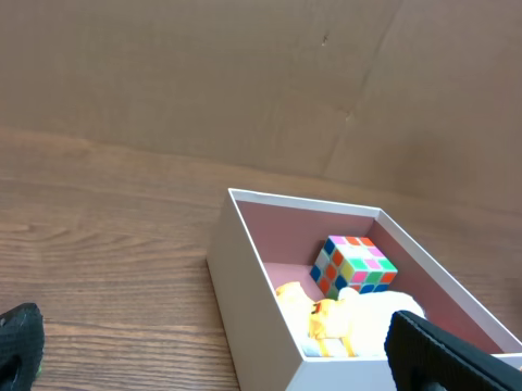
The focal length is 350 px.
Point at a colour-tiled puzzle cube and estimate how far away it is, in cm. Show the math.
Location: (351, 265)
Edges: (312, 267), (395, 267)
Apparent span = 395 - 312 = 83 px
Physical span: about 8.3 cm
Distance = focal length * physical span / apparent span = 350 * 8.3 / 83 = 35.0 cm
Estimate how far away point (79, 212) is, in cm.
40.4
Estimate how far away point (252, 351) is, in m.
0.252
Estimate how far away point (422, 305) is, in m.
0.324
